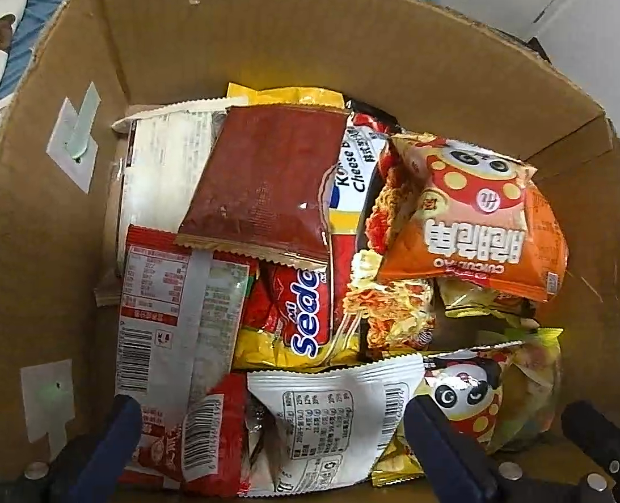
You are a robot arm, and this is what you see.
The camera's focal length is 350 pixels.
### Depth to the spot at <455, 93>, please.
roughly 0.192 m

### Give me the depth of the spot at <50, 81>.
roughly 0.095 m

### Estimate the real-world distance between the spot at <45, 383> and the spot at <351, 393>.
roughly 0.129 m

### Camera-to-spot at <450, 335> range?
roughly 0.178 m

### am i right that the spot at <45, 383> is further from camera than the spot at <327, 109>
no

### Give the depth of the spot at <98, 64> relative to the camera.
roughly 0.131 m

